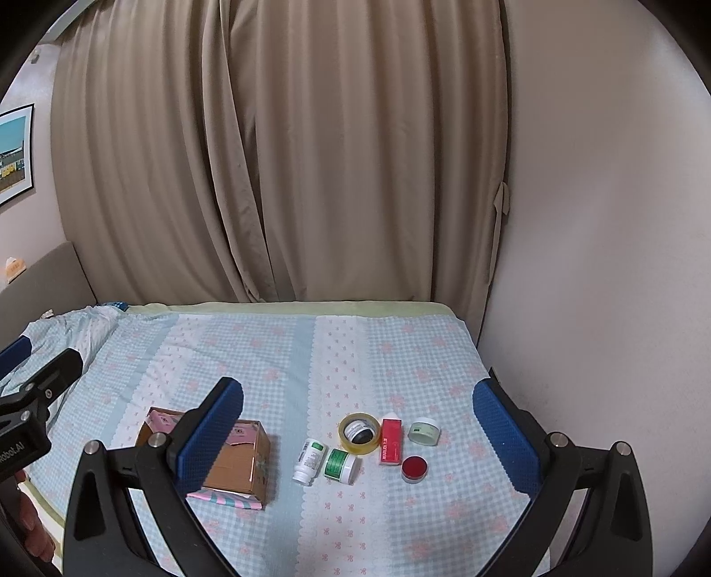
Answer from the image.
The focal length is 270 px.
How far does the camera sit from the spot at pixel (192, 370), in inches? approximately 26.3 in
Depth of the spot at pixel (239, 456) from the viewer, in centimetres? approximately 47.1 cm
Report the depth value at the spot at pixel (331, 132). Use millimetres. approximately 672 mm
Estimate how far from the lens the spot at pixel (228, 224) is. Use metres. approximately 0.797 m
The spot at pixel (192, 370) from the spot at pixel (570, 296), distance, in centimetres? approximately 101.2 cm
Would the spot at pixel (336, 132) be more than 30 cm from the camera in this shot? yes
